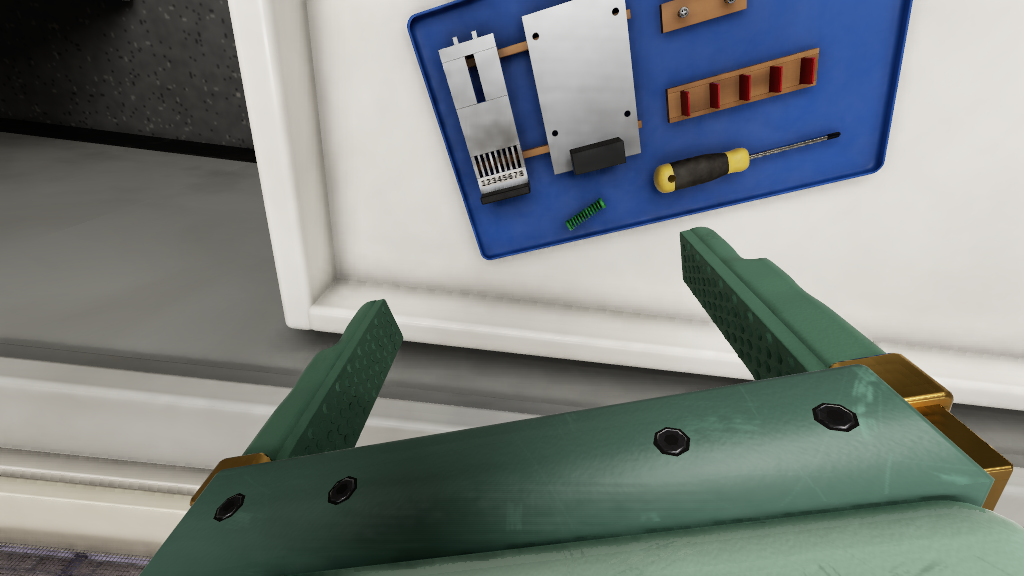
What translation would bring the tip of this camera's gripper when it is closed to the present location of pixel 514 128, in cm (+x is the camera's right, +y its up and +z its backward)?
(-0.4, 17.4, -28.5)

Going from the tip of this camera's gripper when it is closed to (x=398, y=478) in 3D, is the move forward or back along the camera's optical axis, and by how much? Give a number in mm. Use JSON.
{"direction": "back", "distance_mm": 90}

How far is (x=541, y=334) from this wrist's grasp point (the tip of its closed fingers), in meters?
0.364

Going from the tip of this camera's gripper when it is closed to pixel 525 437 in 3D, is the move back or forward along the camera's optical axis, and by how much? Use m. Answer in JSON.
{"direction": "back", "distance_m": 0.090}

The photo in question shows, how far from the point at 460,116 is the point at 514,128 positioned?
6.0cm

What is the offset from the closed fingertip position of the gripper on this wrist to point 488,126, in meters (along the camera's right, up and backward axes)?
(-0.032, 0.177, -0.285)

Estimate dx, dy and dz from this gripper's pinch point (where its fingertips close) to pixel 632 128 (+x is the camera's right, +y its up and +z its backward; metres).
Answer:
(0.126, 0.176, -0.290)

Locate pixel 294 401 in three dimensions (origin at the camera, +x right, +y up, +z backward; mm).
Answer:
(-60, -31, -110)

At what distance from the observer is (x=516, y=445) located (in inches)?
2.43

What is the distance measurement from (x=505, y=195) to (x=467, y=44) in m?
0.153

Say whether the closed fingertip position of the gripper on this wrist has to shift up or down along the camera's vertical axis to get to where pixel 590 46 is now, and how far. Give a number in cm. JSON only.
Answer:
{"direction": "up", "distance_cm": 24.5}

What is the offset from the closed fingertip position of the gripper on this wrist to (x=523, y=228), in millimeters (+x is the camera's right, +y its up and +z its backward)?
(8, 77, -366)

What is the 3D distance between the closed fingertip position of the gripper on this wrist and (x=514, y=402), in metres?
0.340

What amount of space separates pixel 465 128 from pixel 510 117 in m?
0.051

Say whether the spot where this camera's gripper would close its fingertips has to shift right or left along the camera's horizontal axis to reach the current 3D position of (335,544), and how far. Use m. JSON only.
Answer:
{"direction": "left", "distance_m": 0.031}

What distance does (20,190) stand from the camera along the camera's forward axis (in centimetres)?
86.1

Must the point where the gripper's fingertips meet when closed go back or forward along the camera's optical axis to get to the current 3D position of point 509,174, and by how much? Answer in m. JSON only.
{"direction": "forward", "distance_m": 0.309}

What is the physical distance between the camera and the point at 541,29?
40.1 centimetres

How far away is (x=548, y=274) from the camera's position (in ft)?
1.818

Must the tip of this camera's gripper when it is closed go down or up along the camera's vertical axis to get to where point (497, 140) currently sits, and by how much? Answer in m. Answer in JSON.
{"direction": "up", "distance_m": 0.164}
